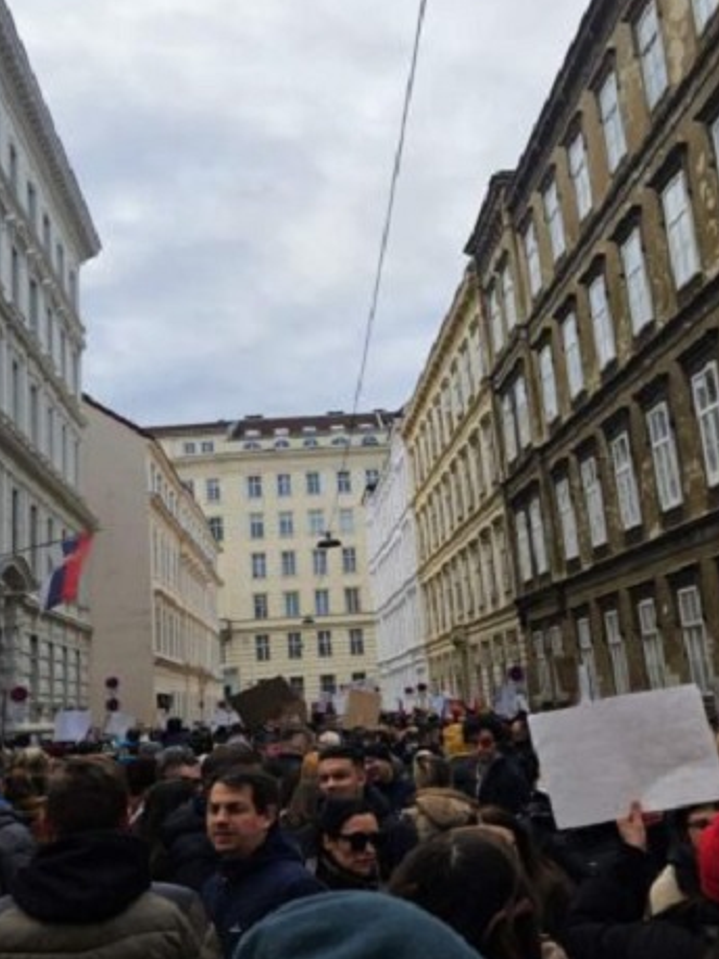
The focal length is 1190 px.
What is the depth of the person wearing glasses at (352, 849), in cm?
458.2
